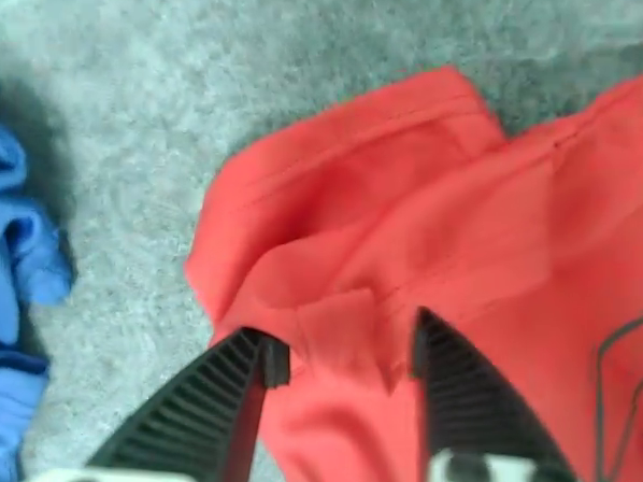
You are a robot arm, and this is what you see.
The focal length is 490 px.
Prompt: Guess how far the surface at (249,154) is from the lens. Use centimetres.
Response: 16.7

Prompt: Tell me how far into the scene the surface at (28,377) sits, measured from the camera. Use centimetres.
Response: 19.5

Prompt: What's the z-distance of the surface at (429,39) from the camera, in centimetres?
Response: 17.4

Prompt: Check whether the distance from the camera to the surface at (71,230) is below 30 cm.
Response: yes

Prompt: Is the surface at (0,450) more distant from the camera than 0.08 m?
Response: yes

